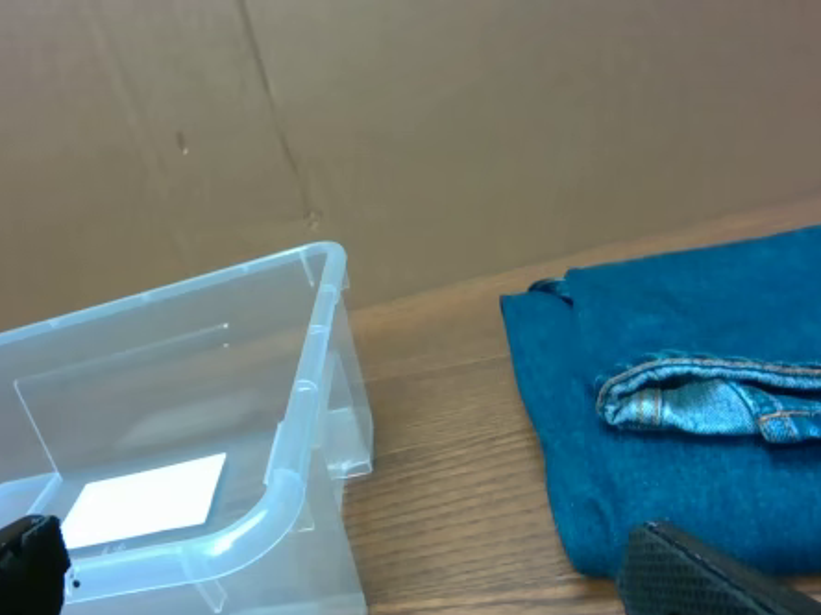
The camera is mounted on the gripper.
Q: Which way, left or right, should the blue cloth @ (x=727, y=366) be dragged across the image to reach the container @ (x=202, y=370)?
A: left
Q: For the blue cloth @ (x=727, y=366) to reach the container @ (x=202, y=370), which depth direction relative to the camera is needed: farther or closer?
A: farther
